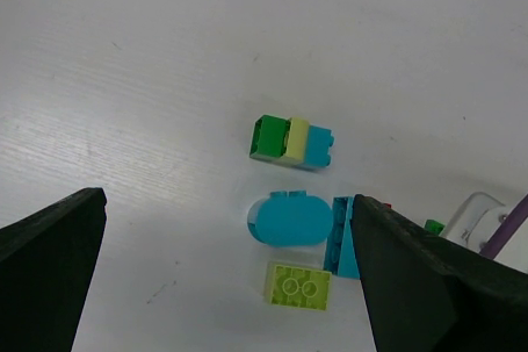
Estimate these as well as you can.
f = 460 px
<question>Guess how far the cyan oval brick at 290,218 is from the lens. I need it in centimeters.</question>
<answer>About 35.1 centimeters from the camera.</answer>
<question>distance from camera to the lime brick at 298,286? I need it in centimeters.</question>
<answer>About 35.9 centimeters.</answer>
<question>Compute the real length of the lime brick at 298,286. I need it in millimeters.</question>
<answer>51 millimeters or so.</answer>
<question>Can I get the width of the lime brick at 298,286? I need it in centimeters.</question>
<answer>3.1 centimeters, roughly.</answer>
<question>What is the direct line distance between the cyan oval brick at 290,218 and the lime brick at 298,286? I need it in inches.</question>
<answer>Just about 2.2 inches.</answer>
